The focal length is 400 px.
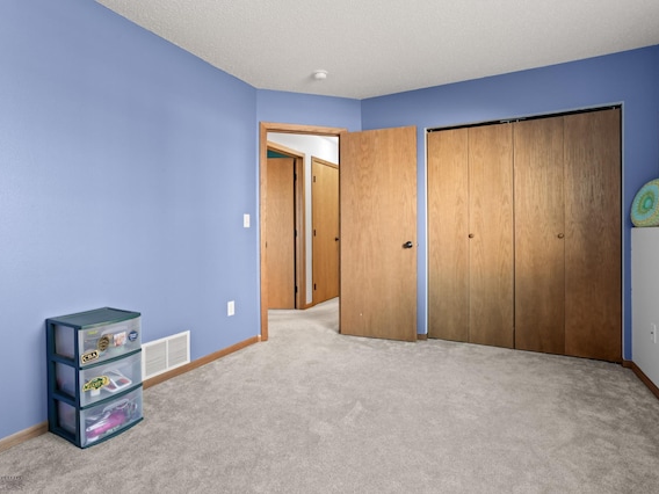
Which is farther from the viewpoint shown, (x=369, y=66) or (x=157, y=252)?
(x=369, y=66)

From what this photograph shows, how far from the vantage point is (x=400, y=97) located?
12.3 ft

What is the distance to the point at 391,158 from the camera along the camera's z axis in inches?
143

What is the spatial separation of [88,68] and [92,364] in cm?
157

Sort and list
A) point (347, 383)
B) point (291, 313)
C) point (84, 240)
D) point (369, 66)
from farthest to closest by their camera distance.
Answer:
1. point (291, 313)
2. point (369, 66)
3. point (347, 383)
4. point (84, 240)

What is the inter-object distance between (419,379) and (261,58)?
8.41ft

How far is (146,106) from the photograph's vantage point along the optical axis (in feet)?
8.27

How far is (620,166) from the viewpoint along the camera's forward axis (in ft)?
9.71

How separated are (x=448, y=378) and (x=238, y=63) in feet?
9.07

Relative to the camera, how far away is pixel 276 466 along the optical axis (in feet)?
5.49

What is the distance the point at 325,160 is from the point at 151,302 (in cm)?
367

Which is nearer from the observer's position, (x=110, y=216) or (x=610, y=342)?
(x=110, y=216)

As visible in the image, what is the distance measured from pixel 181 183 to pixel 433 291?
2.35 metres

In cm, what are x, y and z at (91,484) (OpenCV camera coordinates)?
(-94, 93, 155)

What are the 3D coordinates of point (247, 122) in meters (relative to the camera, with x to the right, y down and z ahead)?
(-0.72, -1.09, 3.48)

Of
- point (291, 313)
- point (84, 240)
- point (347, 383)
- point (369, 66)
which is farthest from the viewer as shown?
point (291, 313)

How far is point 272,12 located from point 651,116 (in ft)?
8.88

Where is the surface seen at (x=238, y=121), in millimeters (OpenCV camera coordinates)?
(-772, -1068, 3360)

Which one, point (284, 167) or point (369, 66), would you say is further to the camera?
point (284, 167)

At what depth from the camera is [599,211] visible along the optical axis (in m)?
3.02

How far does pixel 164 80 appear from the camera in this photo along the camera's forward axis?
265 cm

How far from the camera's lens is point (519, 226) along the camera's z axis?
3.31 m

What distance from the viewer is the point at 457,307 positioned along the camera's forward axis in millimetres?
3581
